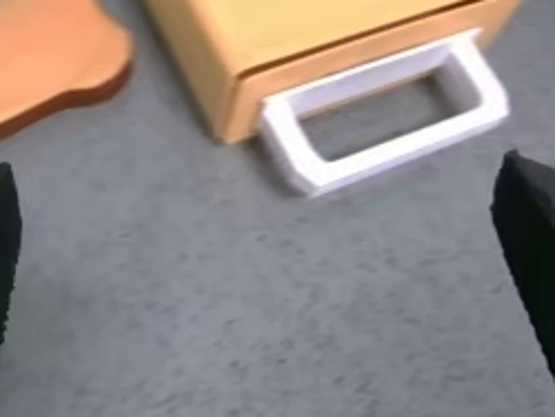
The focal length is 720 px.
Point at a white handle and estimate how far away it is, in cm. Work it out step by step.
Pixel: (447, 58)
Opposite edges: (368, 66), (400, 162)
Apparent size = sqrt((400 - 368)**2 + (162 - 66)**2) = 101 px
True size ~ 6.2 cm
Depth = focal length * true size / apparent size = 720 * 6.2 / 101 = 44.2 cm
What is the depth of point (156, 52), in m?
0.47
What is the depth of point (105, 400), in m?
0.37
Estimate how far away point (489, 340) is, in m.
0.41
